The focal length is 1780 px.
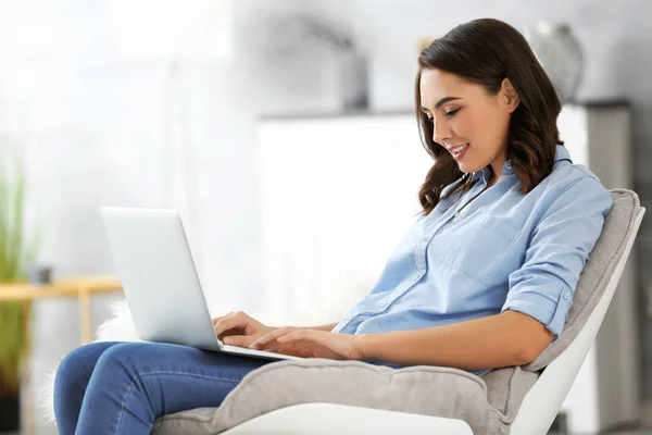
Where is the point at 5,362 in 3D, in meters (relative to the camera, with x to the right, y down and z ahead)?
(-1.19, 0.54, 6.63)

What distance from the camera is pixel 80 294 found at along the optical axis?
6.40 metres

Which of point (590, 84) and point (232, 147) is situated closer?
point (590, 84)

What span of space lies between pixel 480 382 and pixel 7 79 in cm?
471

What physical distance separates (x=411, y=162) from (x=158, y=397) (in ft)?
11.2

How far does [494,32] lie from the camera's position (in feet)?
10.1

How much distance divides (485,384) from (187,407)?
0.47 meters

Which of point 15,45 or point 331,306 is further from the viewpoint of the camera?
point 15,45

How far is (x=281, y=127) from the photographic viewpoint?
647cm

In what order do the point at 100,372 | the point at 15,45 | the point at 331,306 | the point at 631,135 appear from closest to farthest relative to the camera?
the point at 100,372 < the point at 331,306 < the point at 631,135 < the point at 15,45

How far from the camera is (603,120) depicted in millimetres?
5731

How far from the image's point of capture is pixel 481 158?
3193mm

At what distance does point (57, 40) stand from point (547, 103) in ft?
14.3

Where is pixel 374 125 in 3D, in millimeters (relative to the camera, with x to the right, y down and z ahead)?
(168, -318, 6154)

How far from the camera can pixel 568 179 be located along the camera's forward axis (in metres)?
2.98

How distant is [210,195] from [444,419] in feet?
15.7

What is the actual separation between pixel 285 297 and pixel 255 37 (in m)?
1.36

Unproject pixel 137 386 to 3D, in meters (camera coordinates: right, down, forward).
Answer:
(-0.28, 0.25, 2.64)

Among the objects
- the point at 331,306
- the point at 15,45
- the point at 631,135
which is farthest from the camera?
the point at 15,45

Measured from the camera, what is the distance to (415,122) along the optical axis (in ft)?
19.5

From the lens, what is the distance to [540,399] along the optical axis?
115 inches

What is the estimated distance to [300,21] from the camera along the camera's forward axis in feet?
23.9

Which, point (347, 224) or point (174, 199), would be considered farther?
point (174, 199)
